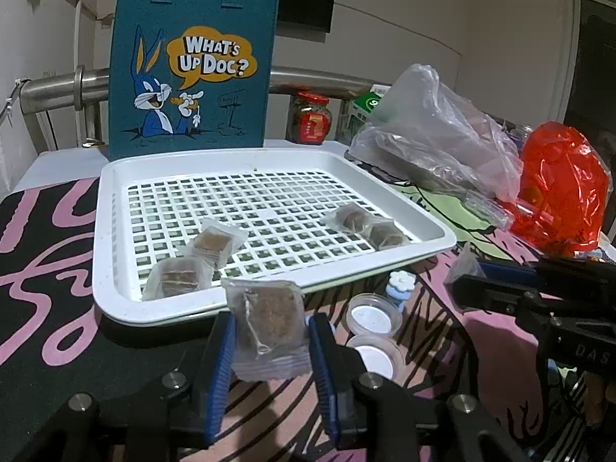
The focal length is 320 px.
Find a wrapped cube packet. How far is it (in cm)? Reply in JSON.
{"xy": [268, 328], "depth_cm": 11.6}
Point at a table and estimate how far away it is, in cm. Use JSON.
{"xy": [35, 302], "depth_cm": 18.1}
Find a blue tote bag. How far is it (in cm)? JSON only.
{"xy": [195, 62], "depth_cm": 41.9}
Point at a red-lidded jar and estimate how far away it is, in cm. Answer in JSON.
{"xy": [310, 116], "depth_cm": 57.5}
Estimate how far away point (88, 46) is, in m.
0.979
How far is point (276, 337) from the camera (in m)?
0.115
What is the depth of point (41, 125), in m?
0.497
